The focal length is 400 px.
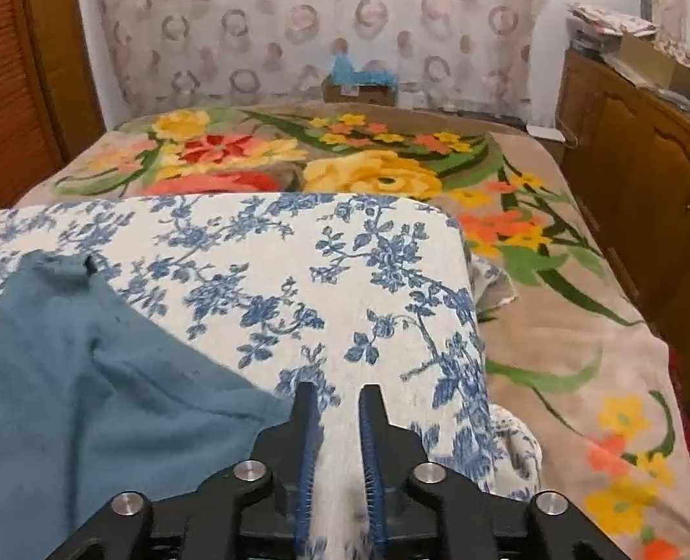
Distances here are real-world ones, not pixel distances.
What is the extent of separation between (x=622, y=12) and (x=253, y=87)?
6.292 ft

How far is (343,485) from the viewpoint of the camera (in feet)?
0.47

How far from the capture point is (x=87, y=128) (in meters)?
1.73

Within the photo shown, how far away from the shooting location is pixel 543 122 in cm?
174.1

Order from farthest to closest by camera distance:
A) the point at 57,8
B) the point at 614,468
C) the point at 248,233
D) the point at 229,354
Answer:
the point at 57,8 > the point at 614,468 > the point at 248,233 > the point at 229,354

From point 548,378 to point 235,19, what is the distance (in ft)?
6.27

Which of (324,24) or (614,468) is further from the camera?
(324,24)

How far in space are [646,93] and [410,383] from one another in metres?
1.42

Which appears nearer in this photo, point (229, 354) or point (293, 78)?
point (229, 354)

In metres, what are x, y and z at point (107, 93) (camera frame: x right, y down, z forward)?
(-1.331, -1.070, 1.786)

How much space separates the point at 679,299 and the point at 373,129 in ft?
3.40

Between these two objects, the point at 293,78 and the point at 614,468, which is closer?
the point at 614,468

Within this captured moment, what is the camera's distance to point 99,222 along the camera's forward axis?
0.28 metres

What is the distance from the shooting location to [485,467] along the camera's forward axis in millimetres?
145

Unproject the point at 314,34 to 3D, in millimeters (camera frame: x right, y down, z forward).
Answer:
(-136, -1145, 1603)

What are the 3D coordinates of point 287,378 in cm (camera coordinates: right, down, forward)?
(-2.7, 4.6, 18.1)

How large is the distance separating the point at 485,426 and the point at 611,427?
0.38m

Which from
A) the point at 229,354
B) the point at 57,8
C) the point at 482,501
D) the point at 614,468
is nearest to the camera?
the point at 482,501

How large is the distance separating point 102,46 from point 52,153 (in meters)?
1.07

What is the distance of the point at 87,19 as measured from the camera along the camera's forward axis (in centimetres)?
146.5

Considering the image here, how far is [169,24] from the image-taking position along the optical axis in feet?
5.09

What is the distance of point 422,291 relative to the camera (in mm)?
222

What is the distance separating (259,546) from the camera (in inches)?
2.53
